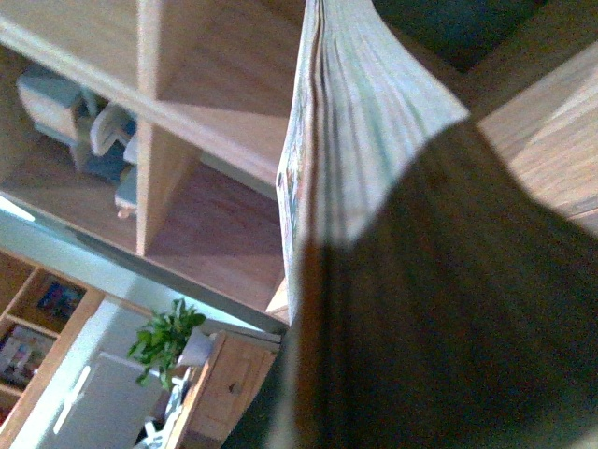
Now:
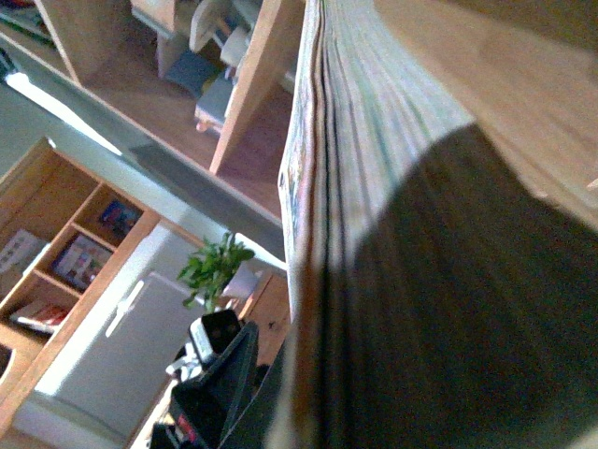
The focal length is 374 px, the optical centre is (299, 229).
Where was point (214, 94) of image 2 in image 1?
[131, 183]
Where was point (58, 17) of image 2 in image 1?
out of view
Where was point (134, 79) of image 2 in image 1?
[51, 176]
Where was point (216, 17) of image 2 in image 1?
[116, 126]
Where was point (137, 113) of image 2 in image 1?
[58, 208]
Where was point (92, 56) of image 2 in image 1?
[5, 161]
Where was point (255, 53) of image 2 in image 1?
[144, 165]
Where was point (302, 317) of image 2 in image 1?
on the gripper
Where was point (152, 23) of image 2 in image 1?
[57, 135]
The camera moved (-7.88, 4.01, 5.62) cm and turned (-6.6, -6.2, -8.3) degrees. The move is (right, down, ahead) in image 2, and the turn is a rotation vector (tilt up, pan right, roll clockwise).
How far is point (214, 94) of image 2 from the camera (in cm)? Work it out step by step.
Same point in image 1: (131, 183)
Lens distortion: small
With the camera's turn undone = (131, 183) rotated by (6.6, 6.2, 8.3) degrees = (185, 121)
Disparity in x = 185 − 214 = -29 px
Pixels from centre = 185 − 299 = -114 px
Depth = (focal length × move right − pixels from centre × move ahead) ÷ disparity = (374 × (-7.88) − (-114) × 5.62) ÷ (-29) = (-2947.12 − (-640.68)) ÷ (-29) = -2306.44 ÷ (-29) = 79.5 cm
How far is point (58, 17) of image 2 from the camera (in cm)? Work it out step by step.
Same point in image 1: out of view, so can't triangulate
Depth ≈ 62.8 cm
